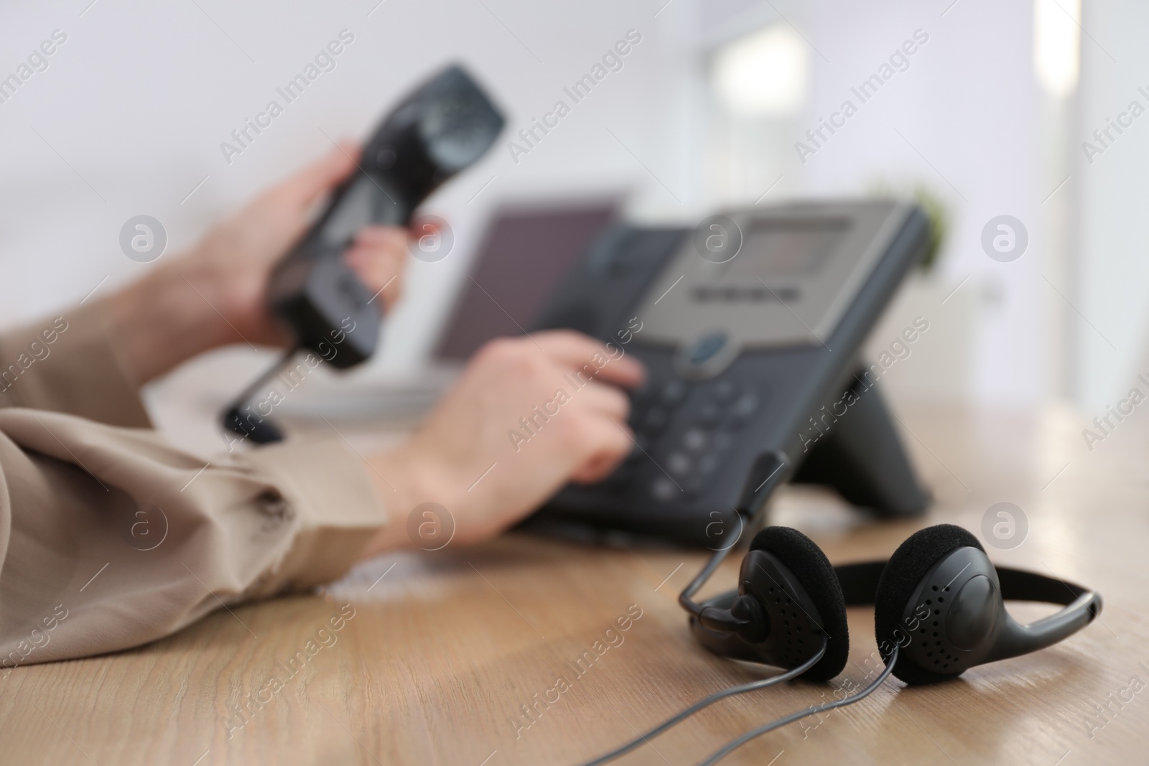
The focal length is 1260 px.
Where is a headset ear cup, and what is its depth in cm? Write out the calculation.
Location: (905, 588)
Endpoints: (894, 674), (932, 526)
Apparent size = √((932 − 894)² + (674 − 526)²) = 153 px
Actual size ≈ 5.7 cm
Depth = focal length × actual size ÷ apparent size = 1260 × 5.7 ÷ 153 = 46.9 cm
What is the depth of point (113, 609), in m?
0.505
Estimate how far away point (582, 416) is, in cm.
66.4
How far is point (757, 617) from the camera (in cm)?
47.9
